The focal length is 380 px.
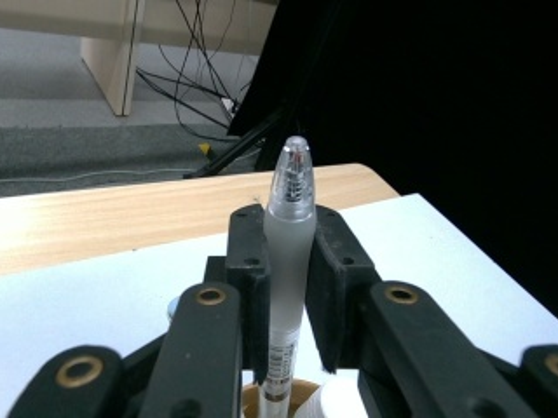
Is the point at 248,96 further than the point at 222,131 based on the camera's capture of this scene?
No

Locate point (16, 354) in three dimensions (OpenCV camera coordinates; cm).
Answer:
(-15.3, 8.5, 20.8)

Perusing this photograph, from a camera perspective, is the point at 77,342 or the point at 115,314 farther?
the point at 115,314

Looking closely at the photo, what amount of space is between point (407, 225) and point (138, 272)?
1.061 feet

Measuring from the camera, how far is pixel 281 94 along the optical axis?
1.476m

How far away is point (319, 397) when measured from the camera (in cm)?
14.2

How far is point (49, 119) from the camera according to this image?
1.444 meters

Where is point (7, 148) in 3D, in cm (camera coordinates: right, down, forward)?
(-94.9, -21.1, 125.1)

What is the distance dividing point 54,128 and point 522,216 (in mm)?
1583

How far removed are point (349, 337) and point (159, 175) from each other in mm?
1456

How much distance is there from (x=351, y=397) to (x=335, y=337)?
0.084 meters

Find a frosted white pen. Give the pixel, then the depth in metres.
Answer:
(288, 253), 0.092 metres

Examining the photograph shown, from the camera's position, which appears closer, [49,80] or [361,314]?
[361,314]

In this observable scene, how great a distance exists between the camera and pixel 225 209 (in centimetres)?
40.1

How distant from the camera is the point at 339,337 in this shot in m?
0.080

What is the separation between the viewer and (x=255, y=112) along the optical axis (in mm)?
1509

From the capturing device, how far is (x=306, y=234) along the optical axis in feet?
0.299

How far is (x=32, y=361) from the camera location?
0.209 meters
